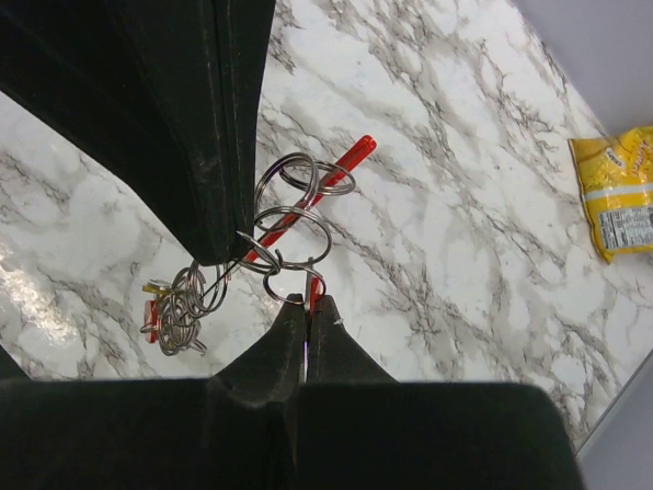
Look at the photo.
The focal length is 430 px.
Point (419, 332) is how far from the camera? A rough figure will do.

48cm.

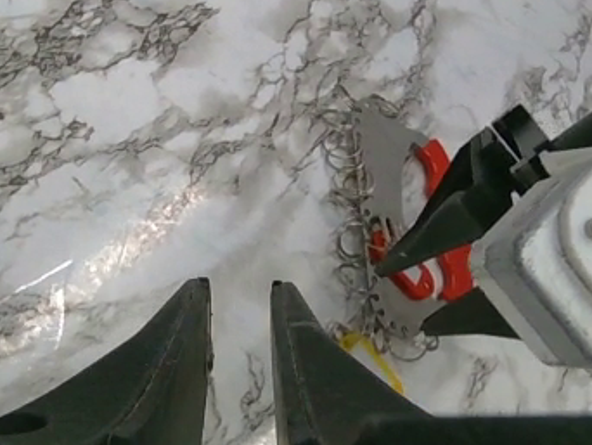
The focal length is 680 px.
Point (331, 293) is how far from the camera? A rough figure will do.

37cm.

